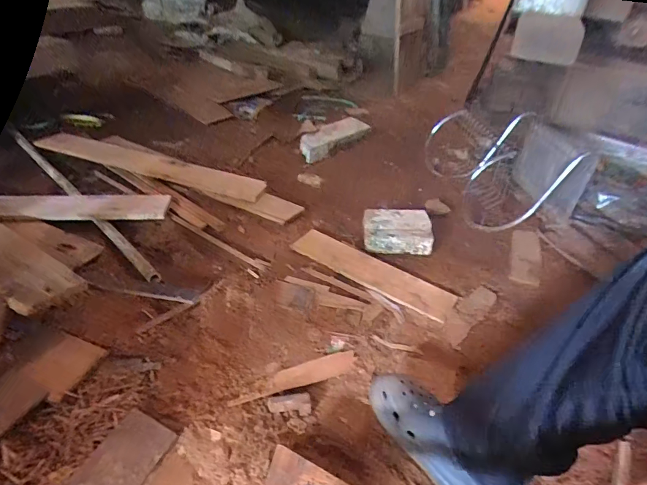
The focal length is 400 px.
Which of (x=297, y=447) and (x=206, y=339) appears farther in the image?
(x=206, y=339)

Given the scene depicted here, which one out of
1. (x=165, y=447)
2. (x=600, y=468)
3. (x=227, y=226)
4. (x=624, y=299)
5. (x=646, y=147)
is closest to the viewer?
(x=624, y=299)

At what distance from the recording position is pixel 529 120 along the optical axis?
1.42m

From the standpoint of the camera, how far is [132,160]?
50.96 inches

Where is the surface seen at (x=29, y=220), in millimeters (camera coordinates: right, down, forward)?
(-732, -56, 1002)

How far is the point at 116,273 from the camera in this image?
90.3 centimetres

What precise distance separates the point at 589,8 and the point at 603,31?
339mm

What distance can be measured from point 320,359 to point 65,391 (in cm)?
43.2

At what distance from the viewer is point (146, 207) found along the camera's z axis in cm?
105.2

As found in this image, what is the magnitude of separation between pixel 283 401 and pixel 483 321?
0.46m

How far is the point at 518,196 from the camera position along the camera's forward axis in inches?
53.60

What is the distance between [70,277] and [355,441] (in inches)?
23.31

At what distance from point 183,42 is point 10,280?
2.27m

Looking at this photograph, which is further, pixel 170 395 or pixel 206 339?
pixel 206 339

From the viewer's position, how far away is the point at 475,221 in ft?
3.85

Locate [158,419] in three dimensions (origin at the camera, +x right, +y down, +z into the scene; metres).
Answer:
(-0.261, 0.279, 0.636)

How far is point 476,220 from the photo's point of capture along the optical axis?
3.889 ft

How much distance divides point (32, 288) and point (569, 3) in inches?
58.89

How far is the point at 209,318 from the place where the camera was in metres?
0.84

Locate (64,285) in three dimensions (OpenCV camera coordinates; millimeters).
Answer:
(-473, 79, 734)

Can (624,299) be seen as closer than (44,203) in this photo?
Yes

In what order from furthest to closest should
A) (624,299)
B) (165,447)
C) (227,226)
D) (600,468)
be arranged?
(227,226) → (600,468) → (165,447) → (624,299)

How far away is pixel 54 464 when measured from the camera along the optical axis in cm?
56.0
